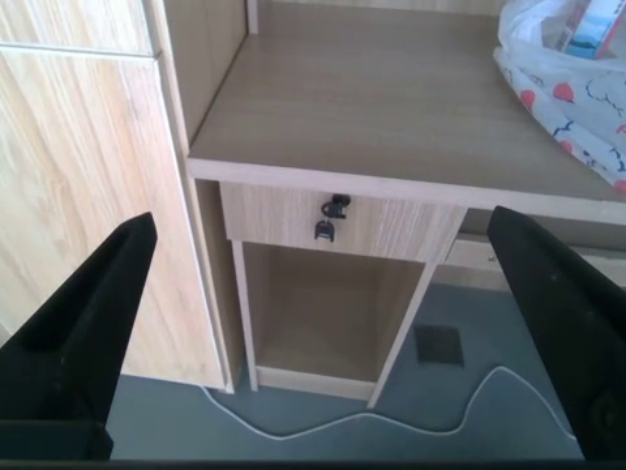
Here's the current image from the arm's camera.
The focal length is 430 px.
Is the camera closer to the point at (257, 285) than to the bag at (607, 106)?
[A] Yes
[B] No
[B] No
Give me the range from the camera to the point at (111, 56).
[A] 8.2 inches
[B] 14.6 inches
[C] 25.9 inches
[B] 14.6 inches
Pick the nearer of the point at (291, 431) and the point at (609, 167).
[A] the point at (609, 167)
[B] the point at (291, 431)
[A] the point at (609, 167)
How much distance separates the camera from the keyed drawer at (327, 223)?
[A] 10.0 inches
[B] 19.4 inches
[B] 19.4 inches
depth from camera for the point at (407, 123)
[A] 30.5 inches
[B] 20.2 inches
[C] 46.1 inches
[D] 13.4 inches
[B] 20.2 inches
